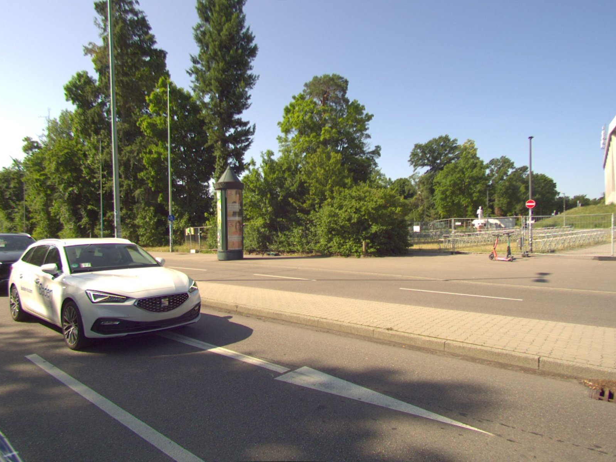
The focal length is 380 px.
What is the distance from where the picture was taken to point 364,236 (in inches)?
850

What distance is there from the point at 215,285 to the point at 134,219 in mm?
33642

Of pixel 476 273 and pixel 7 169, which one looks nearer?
pixel 476 273

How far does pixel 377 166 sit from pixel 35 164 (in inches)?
2044

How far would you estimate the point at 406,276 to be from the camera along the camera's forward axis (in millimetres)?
14286

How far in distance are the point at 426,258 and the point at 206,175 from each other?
1009 inches

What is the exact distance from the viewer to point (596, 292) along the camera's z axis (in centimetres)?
1059

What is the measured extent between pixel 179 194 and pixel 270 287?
2943 centimetres

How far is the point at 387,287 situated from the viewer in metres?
11.5

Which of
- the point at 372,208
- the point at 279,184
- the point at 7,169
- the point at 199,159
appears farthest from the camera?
the point at 7,169

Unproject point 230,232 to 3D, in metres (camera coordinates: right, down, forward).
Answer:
(-4.41, 0.09, 21.72)

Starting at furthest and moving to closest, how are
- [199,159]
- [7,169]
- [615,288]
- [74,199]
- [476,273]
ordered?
[7,169] > [74,199] > [199,159] > [476,273] > [615,288]

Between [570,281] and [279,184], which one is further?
[279,184]

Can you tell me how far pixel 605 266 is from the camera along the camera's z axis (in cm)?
1557

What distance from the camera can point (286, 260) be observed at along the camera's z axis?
2148 cm

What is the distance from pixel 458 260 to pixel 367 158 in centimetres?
3352

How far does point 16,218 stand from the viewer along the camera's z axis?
74167 mm

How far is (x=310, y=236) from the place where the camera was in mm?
23649

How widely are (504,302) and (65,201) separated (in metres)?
50.7

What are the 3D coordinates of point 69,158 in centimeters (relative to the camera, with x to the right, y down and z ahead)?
(-3212, -947, 4979)

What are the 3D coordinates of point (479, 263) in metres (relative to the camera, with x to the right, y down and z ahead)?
(7.56, 1.42, 17.45)

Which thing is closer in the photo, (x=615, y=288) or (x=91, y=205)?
(x=615, y=288)

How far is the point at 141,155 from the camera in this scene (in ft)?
120
